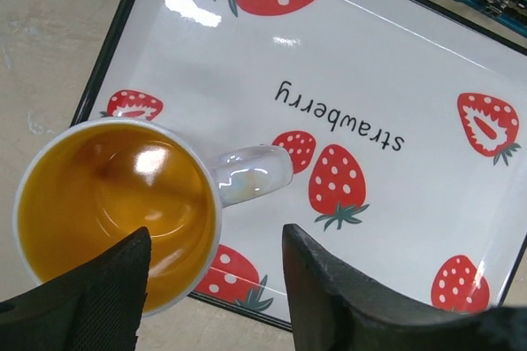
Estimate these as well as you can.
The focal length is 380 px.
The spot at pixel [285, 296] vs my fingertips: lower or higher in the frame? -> In the frame, the spot at pixel [285, 296] appears lower than the fingertips.
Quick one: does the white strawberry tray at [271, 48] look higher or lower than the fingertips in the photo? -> The white strawberry tray at [271, 48] is higher in the photo.
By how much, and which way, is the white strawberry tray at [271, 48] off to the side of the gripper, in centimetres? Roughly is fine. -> I need to move sideways to line up with the white strawberry tray at [271, 48], and the move is 3 centimetres right.
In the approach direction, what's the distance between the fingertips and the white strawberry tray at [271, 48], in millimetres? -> Measured along the approach axis, the fingertips are short of the white strawberry tray at [271, 48] by 173 millimetres.
